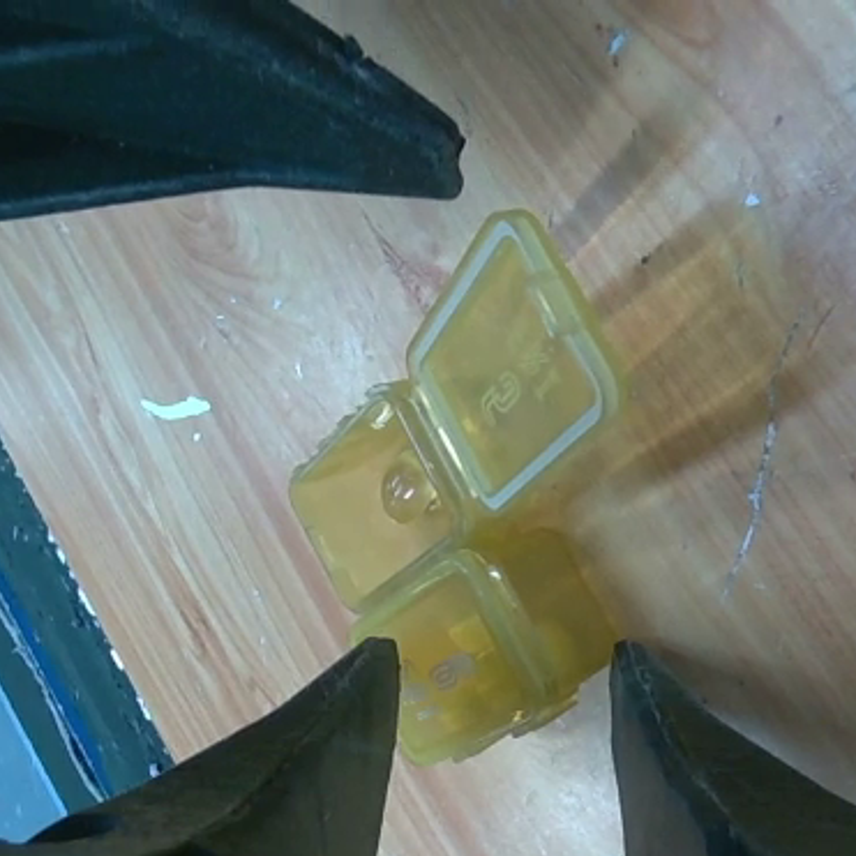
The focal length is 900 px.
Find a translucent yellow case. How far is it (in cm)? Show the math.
Pixel: (414, 497)
Opposite edges: (413, 343), (574, 698)
Size in pixels = √((574 - 413)² + (698 - 343)²) = 390 px
True size ≈ 6.0 cm
Distance from the camera = focal length · true size / size in pixels = 900 · 6.0 / 390 = 13.8 cm
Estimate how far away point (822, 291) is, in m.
0.11
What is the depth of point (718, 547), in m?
0.13
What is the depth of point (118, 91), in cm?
10.2
